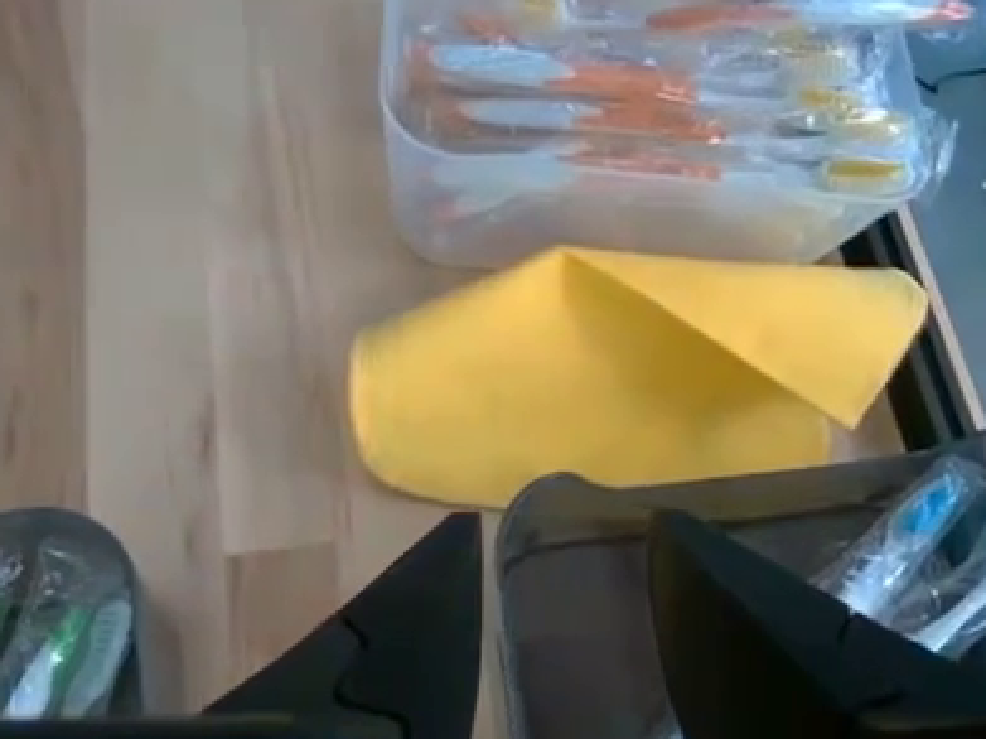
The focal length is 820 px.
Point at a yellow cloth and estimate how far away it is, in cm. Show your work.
Pixel: (621, 369)
Edges: (352, 400), (919, 325)
Apparent span = √((919 - 352)² + (400 - 325)²) = 572 px
Actual span ≈ 21.1 cm
Depth = focal length × actual span / apparent span = 820 × 21.1 / 572 = 30.2 cm
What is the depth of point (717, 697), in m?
0.080
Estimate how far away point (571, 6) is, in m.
0.383
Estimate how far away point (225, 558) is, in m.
0.281
